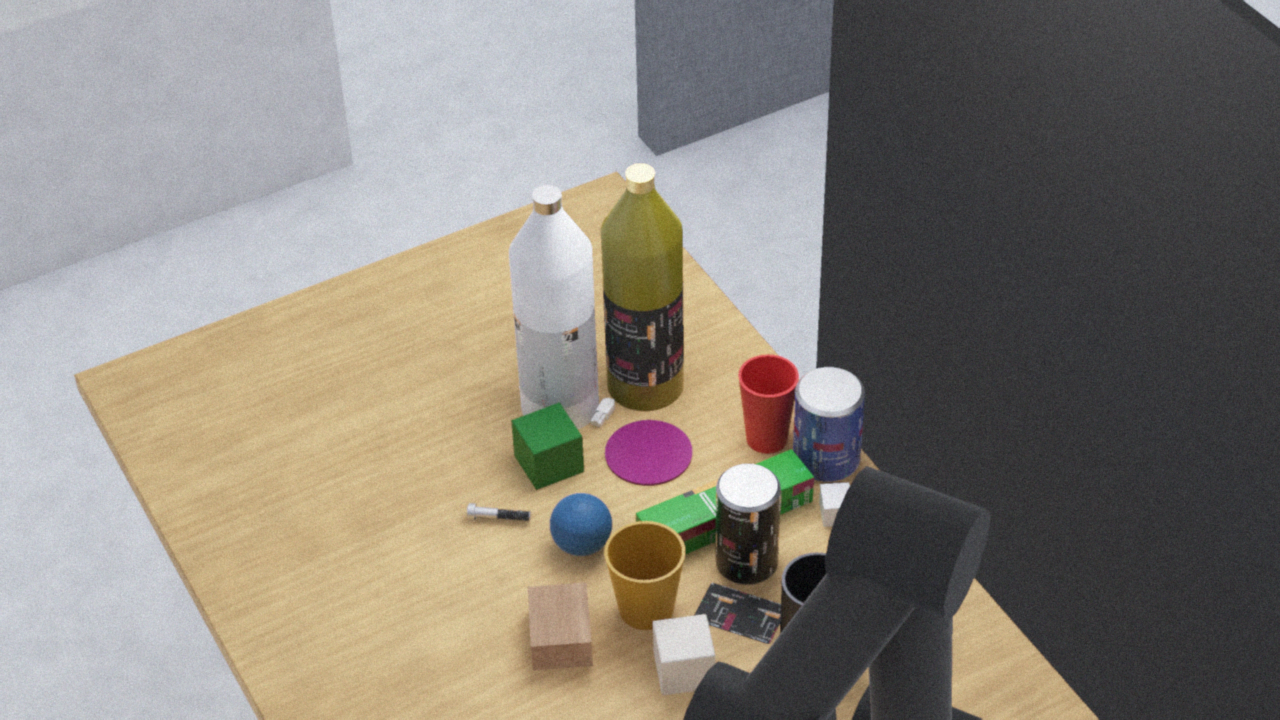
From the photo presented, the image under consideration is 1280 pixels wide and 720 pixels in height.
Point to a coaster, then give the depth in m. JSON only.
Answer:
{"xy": [648, 452], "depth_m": 2.502}

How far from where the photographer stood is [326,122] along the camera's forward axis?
421.9 centimetres

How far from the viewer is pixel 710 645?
224.5 cm

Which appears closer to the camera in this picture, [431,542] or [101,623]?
[431,542]

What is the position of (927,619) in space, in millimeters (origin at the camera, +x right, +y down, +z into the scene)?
(230, 208, 1815)

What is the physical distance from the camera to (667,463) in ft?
8.170

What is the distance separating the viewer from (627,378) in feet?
8.277

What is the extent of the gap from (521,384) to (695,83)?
182.8cm

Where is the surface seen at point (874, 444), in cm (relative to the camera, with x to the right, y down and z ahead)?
(33.6, 12.1, 325.3)

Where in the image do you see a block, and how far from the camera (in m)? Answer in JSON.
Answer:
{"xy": [559, 626], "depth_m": 2.286}

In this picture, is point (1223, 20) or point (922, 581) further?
point (1223, 20)

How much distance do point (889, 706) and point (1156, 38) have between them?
78.2cm

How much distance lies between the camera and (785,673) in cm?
179.6

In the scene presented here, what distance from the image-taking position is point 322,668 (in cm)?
230.3

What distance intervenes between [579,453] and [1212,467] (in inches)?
27.39

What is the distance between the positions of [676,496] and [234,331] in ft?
1.970

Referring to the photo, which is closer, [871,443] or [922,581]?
[922,581]

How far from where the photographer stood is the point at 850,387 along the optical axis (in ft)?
7.936

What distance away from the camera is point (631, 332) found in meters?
2.470
